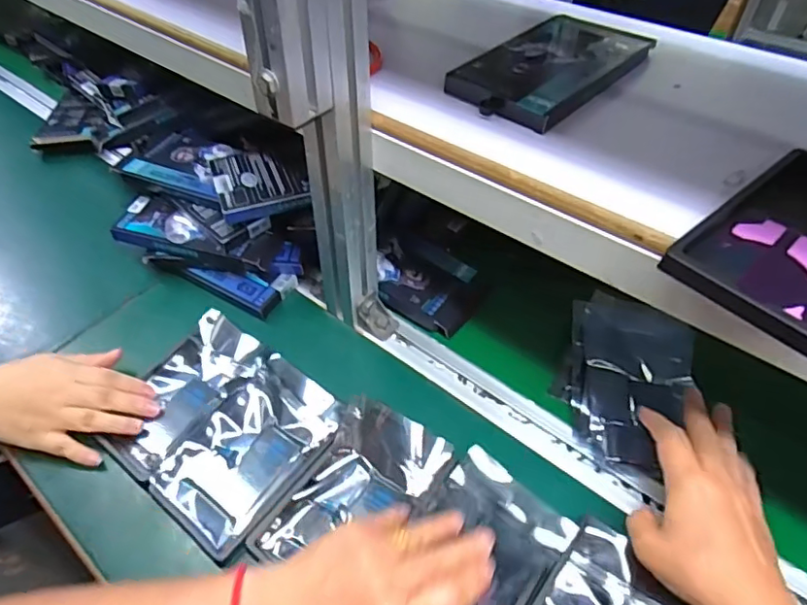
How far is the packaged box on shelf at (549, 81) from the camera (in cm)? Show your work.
Edge pixels: (444, 90), (655, 40)
Real size ≈ 18.3 cm
Size in pixels = √((655 − 444)² + (90 − 40)²) = 217 px
Focal length ≈ 570 px
Distance = focal length × real size ÷ size in pixels = 570 × 18.3 ÷ 217 = 48.1 cm
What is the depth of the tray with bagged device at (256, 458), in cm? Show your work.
Edge pixels: (315, 382), (181, 526)
Real size ≈ 16.8 cm
Size in pixels = √((315 − 181)² + (526 − 382)²) = 197 px
Distance = focal length × real size ÷ size in pixels = 570 × 16.8 ÷ 197 = 48.6 cm
